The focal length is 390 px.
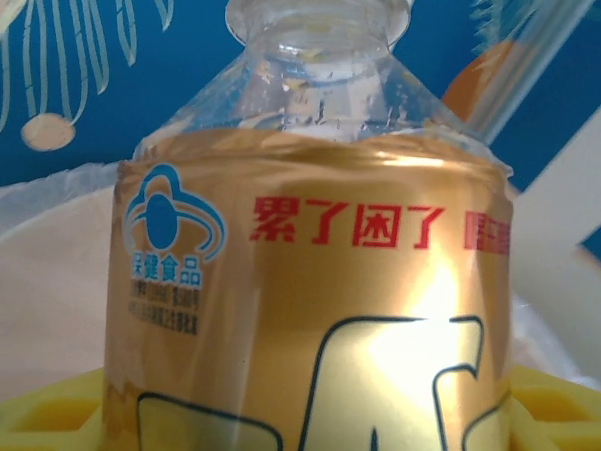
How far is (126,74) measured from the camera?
318 mm

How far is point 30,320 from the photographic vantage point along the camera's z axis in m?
0.174

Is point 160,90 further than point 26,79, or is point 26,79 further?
point 160,90

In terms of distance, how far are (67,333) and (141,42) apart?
22.6cm

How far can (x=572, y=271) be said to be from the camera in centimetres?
60.4

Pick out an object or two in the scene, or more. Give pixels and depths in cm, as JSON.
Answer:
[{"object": "pale liner", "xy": [36, 215], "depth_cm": 16.1}]

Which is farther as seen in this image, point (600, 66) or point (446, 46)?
point (600, 66)

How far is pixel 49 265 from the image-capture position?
16.6 centimetres

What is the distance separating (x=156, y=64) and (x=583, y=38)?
564mm

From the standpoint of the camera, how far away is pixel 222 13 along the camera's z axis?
0.322m

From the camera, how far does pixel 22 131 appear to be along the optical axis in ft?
1.008

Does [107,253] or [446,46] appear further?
[446,46]

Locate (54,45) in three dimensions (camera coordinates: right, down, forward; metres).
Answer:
(-0.176, -0.129, 0.277)

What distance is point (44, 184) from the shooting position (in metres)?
0.175

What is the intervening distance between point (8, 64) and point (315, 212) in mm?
321

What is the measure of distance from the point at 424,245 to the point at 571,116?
65.6 centimetres

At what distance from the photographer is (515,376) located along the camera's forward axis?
7.3cm

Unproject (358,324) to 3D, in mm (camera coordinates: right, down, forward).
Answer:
(7, 13, 51)
